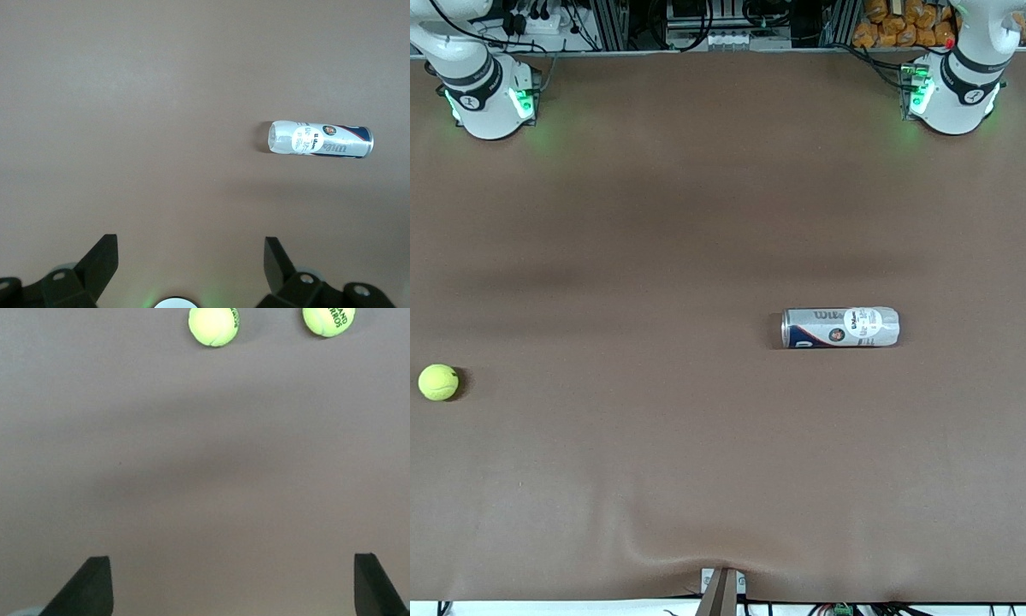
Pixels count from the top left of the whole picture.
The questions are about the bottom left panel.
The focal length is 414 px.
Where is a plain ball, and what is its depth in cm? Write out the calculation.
Pixel: (214, 321)
Edges: (188, 320), (238, 320)
Apparent size = 238 − 188 = 50 px
True size ≈ 6.8 cm
Distance from the camera = focal length × true size / apparent size = 414 × 6.8 / 50 = 56.3 cm
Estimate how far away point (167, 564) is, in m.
0.67
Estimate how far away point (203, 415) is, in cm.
61.7
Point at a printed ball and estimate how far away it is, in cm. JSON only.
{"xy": [330, 309], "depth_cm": 52.9}
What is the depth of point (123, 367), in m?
0.60
